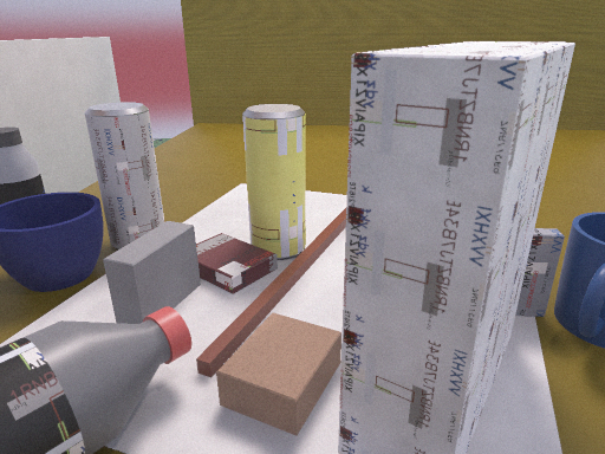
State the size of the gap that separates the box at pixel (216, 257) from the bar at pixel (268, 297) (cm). 1.5 centimetres.
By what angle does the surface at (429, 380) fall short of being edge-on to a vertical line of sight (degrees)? 0°.
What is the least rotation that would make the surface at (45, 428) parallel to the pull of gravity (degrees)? 22°.
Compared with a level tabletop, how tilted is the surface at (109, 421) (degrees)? 86°.
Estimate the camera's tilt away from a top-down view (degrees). 66°.
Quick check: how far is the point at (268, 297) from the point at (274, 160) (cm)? 11.4 centimetres.
